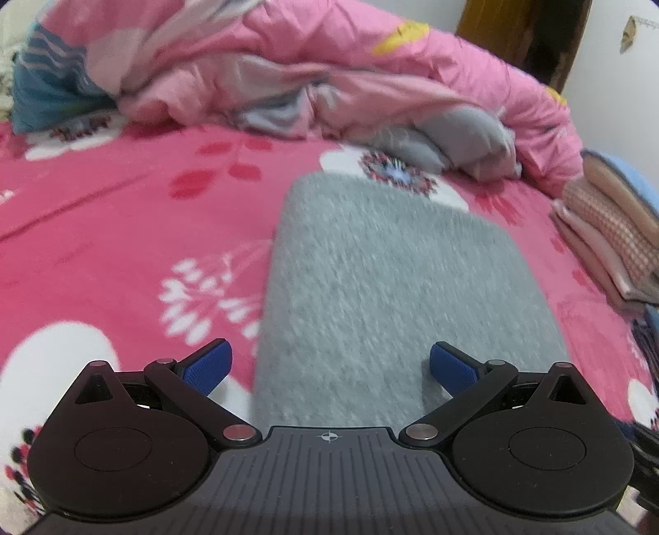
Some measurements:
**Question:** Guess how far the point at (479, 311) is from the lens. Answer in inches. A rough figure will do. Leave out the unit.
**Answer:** 8

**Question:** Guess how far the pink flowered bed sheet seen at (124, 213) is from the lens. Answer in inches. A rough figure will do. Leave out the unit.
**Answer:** 10

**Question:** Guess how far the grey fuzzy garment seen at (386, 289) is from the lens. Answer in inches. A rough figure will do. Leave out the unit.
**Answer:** 7

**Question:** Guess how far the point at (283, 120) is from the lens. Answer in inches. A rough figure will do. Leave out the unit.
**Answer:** 18

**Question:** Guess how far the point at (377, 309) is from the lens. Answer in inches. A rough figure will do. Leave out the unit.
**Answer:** 7

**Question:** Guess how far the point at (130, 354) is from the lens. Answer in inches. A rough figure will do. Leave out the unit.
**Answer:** 6

